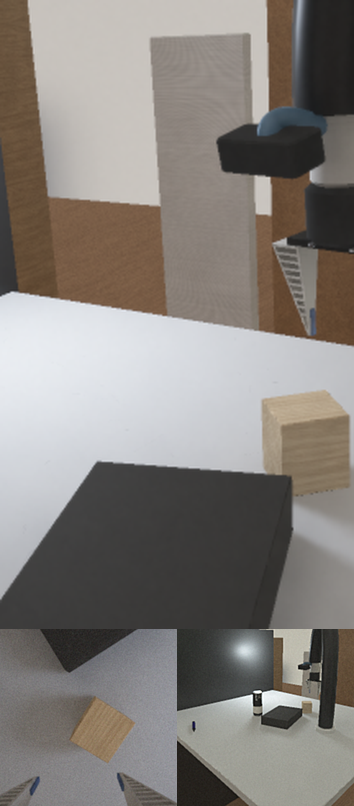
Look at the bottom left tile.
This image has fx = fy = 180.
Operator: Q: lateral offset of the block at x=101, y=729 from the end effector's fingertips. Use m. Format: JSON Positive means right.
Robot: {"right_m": 0.022}
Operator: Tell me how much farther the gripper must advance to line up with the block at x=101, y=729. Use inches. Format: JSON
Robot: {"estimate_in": 1.9}
